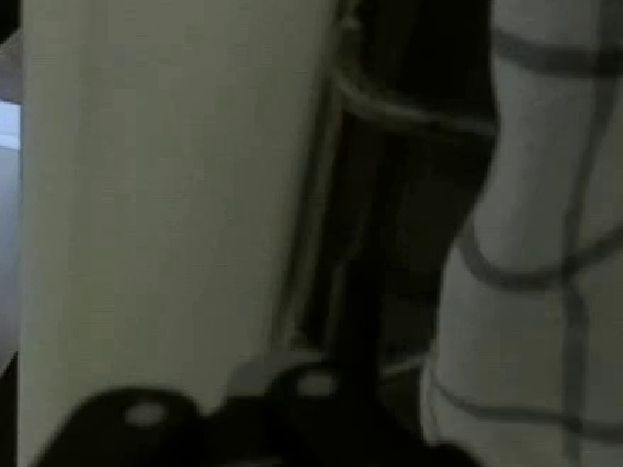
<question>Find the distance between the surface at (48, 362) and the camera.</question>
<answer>About 31.3 cm.</answer>
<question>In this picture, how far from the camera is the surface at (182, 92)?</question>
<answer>About 25.6 cm.</answer>
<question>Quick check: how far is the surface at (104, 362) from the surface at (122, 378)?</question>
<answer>About 0.8 cm.</answer>
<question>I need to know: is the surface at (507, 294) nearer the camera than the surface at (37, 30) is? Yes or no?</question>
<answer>Yes.</answer>
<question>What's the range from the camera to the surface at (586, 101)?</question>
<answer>About 16.1 cm.</answer>
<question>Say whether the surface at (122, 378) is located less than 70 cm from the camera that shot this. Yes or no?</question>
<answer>Yes.</answer>
